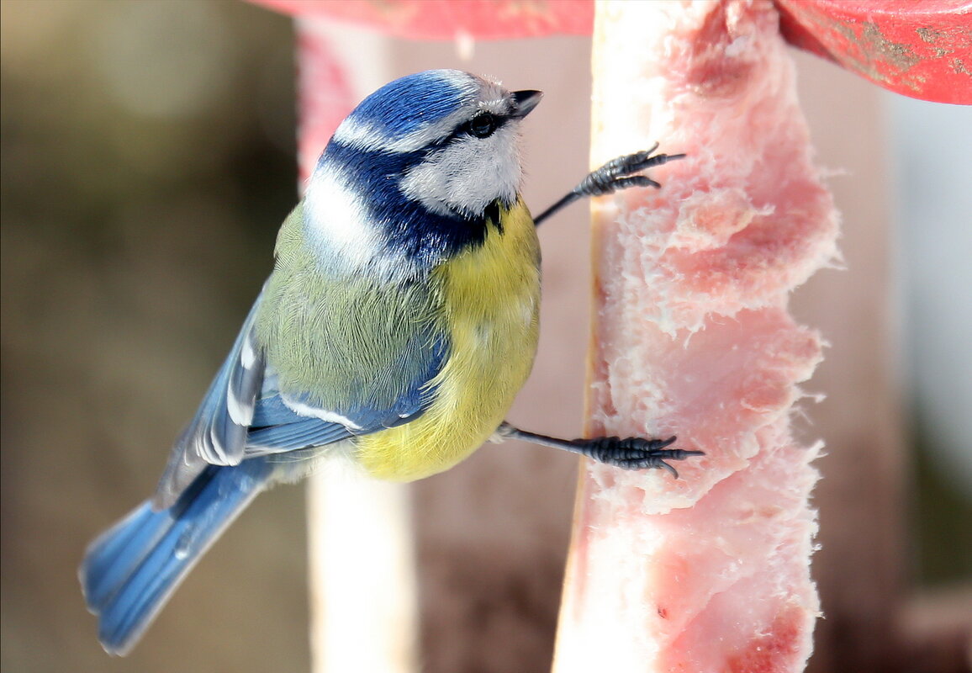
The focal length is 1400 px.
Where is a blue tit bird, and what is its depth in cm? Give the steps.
Pixel: (367, 332)
Endpoints: (104, 643), (536, 94)
Size in pixels = √((536 − 104)² + (643 − 94)²) = 699 px
Physical size ≈ 11.4 cm
Distance = focal length × physical size ÷ size in pixels = 1400 × 11.4 ÷ 699 = 22.8 cm
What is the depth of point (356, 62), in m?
0.27
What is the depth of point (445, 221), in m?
0.22
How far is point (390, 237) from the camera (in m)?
0.22
